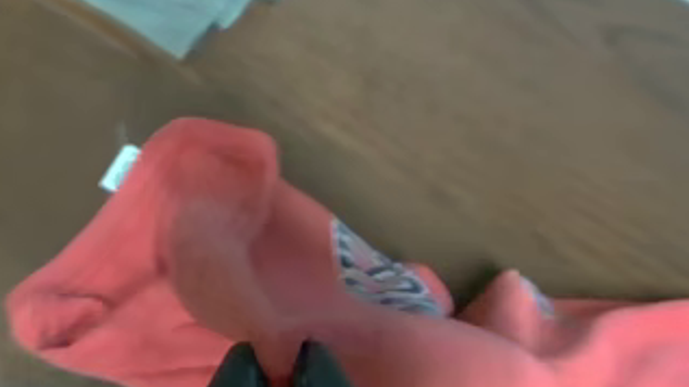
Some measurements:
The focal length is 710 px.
depth of the point at (657, 185)
Use m. A rough figure will do. Tell me briefly.
Maybe 0.59 m.

Give me the range from the camera to the point at (598, 266). Use m. A rough figure will do. Tell me briefly.
0.53 m.

Please identify which of the point at (279, 1) and the point at (627, 111) is nearest the camera. Tell me briefly.
The point at (279, 1), it seems.

I need the actual distance from the point at (657, 185) to the point at (540, 266), not the on-screen one. Use m. A rough figure will do. Tell me briefly.
Just about 0.15 m.

